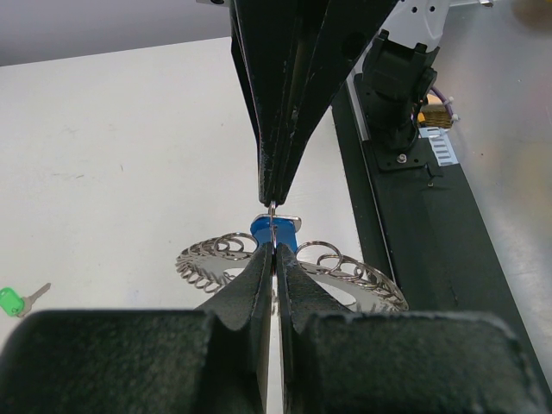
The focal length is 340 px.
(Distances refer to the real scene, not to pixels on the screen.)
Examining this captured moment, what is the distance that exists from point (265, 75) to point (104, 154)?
51.7cm

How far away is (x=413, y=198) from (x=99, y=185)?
0.470 meters

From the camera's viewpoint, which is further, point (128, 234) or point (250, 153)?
point (250, 153)

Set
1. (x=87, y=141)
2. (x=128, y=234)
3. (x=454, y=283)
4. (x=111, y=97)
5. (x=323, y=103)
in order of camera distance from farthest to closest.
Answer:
(x=111, y=97) → (x=87, y=141) → (x=128, y=234) → (x=454, y=283) → (x=323, y=103)

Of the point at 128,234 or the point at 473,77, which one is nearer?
the point at 128,234

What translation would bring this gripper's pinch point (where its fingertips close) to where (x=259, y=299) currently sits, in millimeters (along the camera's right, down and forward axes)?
(-3, 5, -62)

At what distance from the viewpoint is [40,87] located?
0.632 metres

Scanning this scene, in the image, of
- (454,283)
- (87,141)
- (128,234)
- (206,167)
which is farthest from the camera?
(87,141)

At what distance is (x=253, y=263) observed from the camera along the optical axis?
118 mm

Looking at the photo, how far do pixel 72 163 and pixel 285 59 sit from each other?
552 millimetres

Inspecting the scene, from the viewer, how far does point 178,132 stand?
55.7 cm

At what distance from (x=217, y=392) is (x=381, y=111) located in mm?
502

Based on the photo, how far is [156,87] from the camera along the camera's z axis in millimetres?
609

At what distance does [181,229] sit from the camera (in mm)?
478

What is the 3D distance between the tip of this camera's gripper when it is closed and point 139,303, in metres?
0.352

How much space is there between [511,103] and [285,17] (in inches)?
23.00

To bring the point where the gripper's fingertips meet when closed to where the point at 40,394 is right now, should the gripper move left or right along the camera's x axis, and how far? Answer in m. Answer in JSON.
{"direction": "left", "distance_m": 0.019}

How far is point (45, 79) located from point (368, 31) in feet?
2.442

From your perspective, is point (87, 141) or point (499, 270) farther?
point (87, 141)

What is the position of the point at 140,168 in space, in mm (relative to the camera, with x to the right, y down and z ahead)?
(-217, -69, 530)

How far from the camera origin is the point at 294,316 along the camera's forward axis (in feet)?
0.235

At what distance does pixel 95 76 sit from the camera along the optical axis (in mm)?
634

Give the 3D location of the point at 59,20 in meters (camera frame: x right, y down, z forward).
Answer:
(-0.430, -0.378, 0.658)

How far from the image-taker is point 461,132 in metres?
0.519

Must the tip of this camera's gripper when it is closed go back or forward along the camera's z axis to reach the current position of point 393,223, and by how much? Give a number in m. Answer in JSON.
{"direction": "forward", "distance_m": 0.309}

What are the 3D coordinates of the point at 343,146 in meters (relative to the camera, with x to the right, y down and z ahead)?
(0.103, -0.103, 0.529)

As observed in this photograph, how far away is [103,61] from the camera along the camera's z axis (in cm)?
65.2
